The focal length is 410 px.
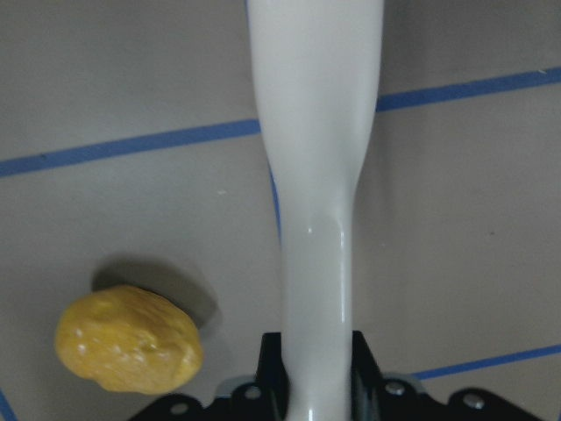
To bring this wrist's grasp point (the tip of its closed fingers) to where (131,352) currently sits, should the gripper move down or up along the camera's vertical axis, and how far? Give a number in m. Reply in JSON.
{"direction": "down", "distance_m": 0.028}

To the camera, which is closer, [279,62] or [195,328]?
[279,62]

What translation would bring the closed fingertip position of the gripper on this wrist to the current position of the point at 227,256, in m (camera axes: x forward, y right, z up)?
(0.126, -0.052, 0.026)

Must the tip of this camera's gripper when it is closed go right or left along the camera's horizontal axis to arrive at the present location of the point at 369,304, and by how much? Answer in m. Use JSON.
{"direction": "right", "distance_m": 0.054}

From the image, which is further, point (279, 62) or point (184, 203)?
point (184, 203)

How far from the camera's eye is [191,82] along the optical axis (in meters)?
0.24

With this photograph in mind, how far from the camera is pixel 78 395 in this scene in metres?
0.32

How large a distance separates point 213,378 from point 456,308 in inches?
8.00

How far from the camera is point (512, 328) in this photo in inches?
13.36

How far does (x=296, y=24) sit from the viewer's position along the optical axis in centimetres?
10.6

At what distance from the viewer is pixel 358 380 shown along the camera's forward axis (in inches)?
5.05

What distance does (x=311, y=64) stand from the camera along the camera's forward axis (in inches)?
4.24

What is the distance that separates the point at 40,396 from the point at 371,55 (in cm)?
35.2

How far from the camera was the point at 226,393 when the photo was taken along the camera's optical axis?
4.46 inches

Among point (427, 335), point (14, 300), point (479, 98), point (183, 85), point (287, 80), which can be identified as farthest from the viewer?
point (427, 335)

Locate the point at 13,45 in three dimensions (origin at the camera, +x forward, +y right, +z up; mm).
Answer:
(222, -150, 90)

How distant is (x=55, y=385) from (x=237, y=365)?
141 mm

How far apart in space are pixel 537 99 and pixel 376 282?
166 mm

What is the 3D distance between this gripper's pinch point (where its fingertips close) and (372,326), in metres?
0.18

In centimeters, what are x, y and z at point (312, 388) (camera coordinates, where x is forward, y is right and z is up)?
(12.4, 0.8, -5.5)

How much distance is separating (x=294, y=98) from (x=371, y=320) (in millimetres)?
250

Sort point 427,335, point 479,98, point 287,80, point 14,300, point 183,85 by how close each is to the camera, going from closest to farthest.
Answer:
point 287,80 < point 183,85 < point 479,98 < point 14,300 < point 427,335

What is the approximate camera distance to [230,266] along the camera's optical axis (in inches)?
11.39

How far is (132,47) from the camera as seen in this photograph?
0.750 ft

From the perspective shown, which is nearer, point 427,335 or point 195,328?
point 195,328

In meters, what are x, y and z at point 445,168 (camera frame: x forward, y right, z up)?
(0.277, 0.109, 0.027)

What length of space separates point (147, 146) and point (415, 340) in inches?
10.09
